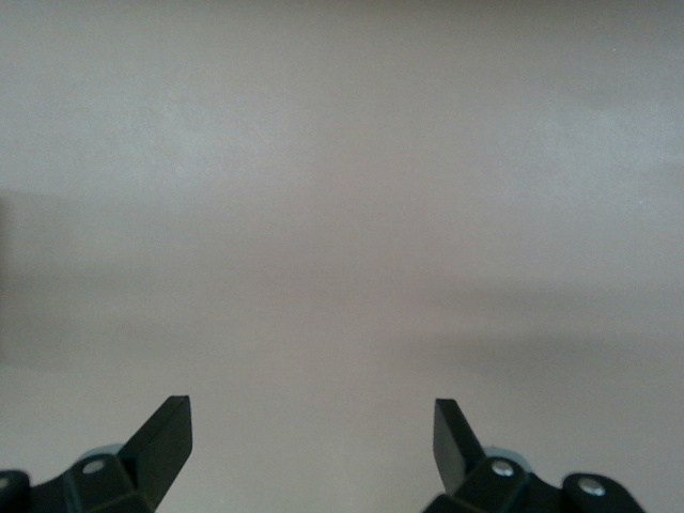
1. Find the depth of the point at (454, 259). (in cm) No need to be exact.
55 cm
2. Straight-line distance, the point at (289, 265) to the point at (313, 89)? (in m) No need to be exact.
0.23 m
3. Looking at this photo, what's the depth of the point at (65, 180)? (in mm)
553 mm
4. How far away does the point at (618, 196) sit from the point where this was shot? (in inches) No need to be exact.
21 in
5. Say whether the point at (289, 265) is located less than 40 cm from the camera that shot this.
No
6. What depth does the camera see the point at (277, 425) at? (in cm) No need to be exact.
59 cm
